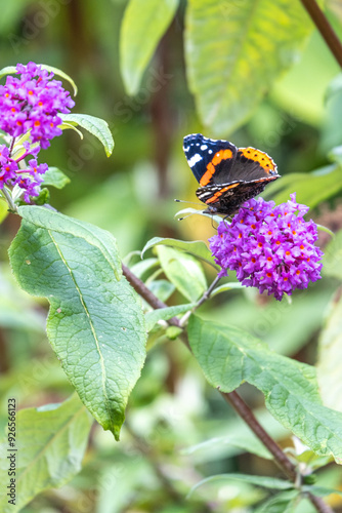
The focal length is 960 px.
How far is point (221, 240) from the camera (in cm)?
42.4
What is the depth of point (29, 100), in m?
0.396
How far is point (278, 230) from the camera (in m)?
0.415
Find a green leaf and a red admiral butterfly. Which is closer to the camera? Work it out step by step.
Green leaf: at (83, 307), depth ≈ 39.9 cm
Red admiral butterfly: at (227, 172), depth ≈ 45.9 cm
Compare the depths: 39.9 < 45.9
Closer: green leaf
